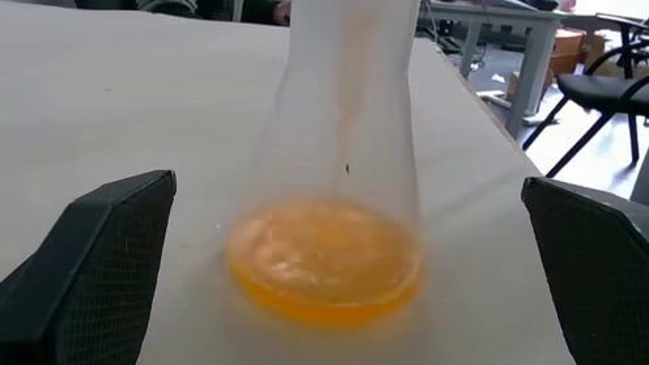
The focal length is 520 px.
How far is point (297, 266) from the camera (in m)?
0.231
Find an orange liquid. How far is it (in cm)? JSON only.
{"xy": [321, 260], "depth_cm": 23.6}
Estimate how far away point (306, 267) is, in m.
0.231
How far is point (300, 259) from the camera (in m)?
0.235
